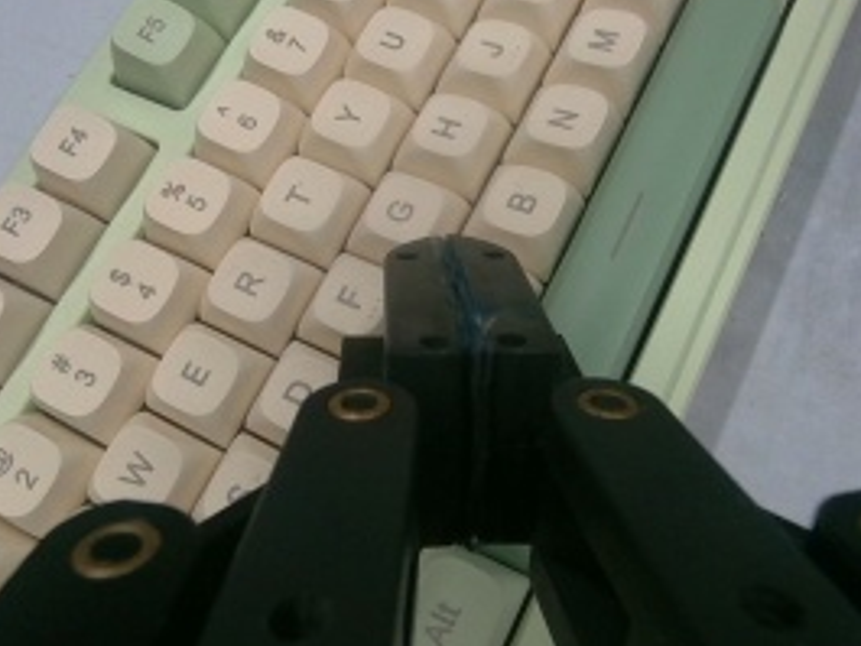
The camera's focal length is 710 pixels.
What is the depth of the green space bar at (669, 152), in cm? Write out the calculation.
True size ≈ 1.7 cm
Edges: (624, 132), (713, 173)
Size in pixels = √((713 − 624)² + (173 − 132)²) = 98 px
Depth = focal length × true size / size in pixels = 710 × 1.7 / 98 = 12.3 cm
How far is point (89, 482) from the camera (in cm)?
12.1
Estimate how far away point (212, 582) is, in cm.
6.5
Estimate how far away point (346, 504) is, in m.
0.064
